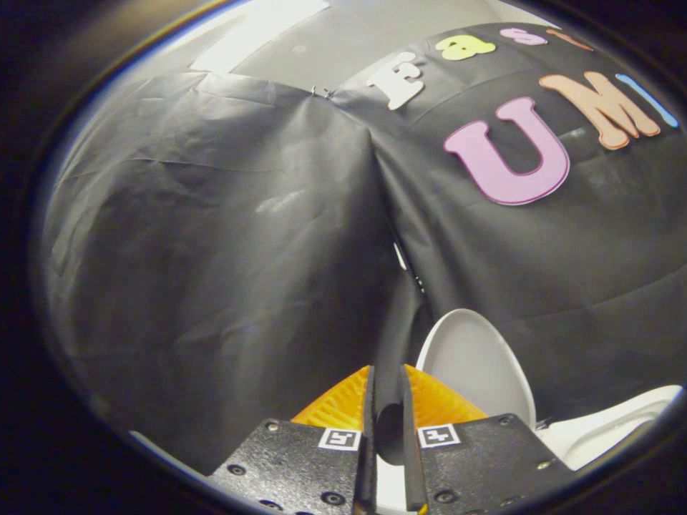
Question: Pixel (444, 121) and pixel (375, 113): which of them is farther from the lens?
Answer: pixel (375, 113)

Question: Find the depth of pixel (535, 152).
Answer: 13.9in

Question: How distant is pixel (309, 286) from pixel (524, 285)?
Answer: 18.2in

Question: I'd like the distance from the camera to pixel (209, 176).
Answer: 15.7in

Question: So how far away from us is pixel (309, 286) in this picture?
Answer: 14.9in

Question: Roughly how far is pixel (209, 176) from pixel (375, 113) in the actual scene?
Answer: 30.0in

Question: How far back from the lens is pixel (378, 252)?
Answer: 20.0in

